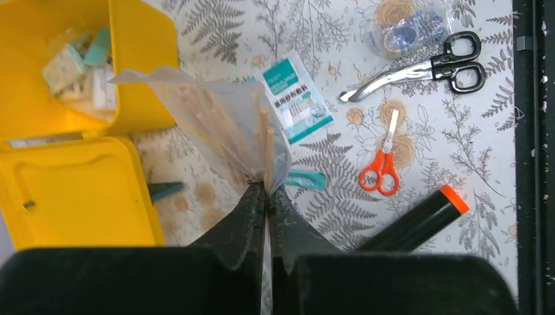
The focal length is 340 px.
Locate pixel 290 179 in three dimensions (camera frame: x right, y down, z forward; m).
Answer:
(0.015, 0.026, 0.406)

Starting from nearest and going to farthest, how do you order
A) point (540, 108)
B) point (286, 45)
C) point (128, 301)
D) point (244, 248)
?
point (128, 301)
point (244, 248)
point (540, 108)
point (286, 45)

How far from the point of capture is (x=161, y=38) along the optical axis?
415mm

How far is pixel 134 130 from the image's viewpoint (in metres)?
0.383

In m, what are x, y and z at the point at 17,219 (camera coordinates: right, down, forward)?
(-0.335, 0.080, 0.432)

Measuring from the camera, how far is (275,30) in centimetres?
40.6

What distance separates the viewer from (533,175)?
0.339m

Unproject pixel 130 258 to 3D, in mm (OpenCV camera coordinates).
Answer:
(-15, 10, 34)

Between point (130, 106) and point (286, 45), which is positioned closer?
point (130, 106)

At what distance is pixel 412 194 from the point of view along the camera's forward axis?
0.372 m

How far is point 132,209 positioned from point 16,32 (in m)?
0.279

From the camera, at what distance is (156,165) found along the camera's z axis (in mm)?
466

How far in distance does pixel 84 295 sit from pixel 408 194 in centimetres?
37.8

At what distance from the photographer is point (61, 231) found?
0.428 m

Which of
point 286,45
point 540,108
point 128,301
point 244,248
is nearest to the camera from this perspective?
point 128,301

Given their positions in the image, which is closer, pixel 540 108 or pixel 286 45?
pixel 540 108

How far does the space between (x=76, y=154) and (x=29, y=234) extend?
16.3 cm

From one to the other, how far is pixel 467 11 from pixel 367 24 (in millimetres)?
98

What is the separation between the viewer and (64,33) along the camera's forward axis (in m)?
0.429

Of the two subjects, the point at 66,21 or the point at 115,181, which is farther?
the point at 66,21

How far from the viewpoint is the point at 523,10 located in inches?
13.08

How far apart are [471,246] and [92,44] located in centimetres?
50.0

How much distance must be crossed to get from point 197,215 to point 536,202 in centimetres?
37.8
